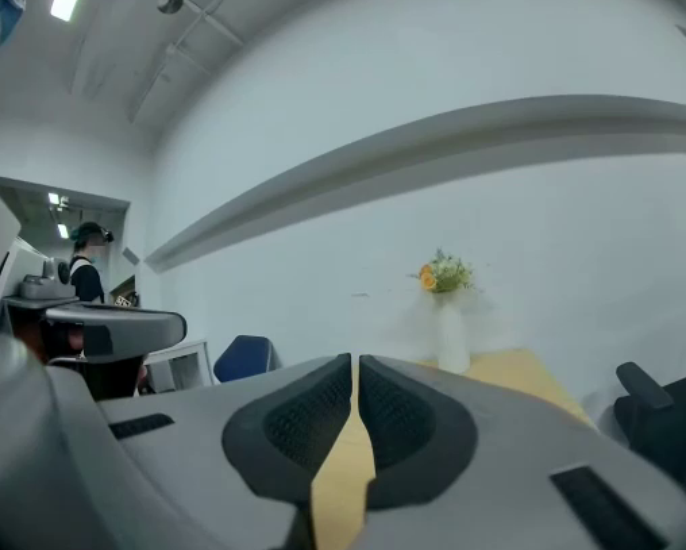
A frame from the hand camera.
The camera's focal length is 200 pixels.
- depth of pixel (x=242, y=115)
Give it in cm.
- Approximately 94.5 cm
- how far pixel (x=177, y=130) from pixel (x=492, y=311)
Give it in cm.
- Approximately 302.8 cm
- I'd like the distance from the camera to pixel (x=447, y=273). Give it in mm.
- Approximately 531 mm
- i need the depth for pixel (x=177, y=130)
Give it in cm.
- Approximately 156.0 cm
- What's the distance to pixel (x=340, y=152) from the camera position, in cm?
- Approximately 67.7 cm
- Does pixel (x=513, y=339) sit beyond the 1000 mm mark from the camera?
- No
